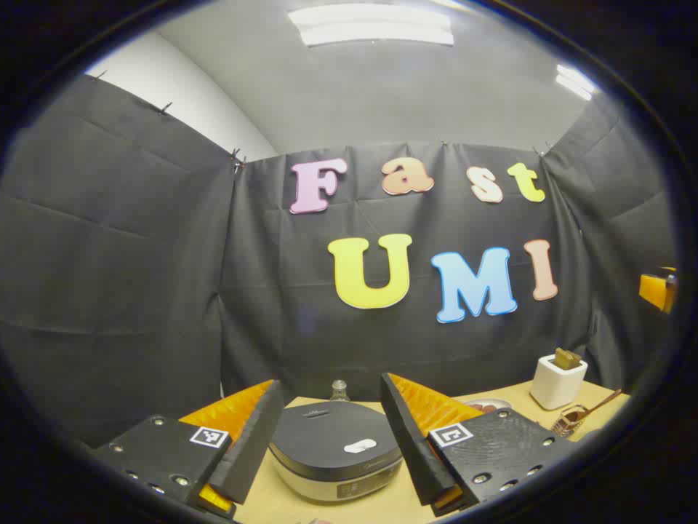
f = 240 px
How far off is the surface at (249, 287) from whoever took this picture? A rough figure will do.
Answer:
98 cm
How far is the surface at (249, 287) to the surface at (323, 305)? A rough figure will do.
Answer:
36 cm
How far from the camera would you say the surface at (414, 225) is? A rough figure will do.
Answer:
98 cm
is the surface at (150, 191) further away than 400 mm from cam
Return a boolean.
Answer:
True
